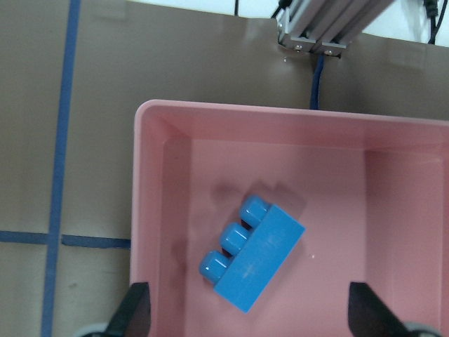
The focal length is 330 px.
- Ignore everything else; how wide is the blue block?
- 5.9 cm
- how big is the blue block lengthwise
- 9.3 cm
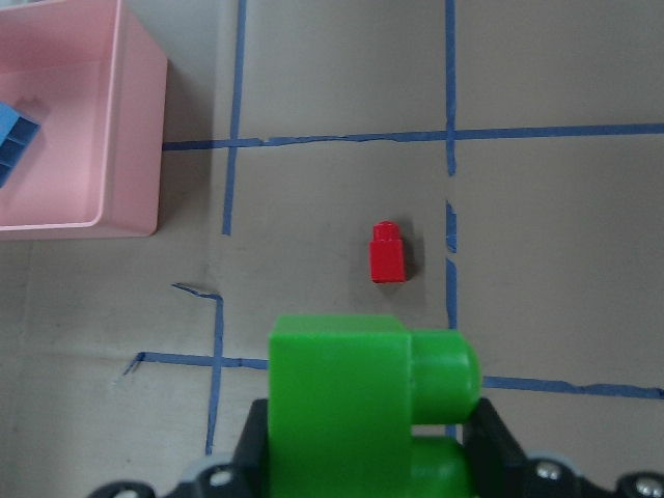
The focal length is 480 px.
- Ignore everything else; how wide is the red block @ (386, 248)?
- 3.1 cm
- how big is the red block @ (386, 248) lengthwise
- 6.0 cm
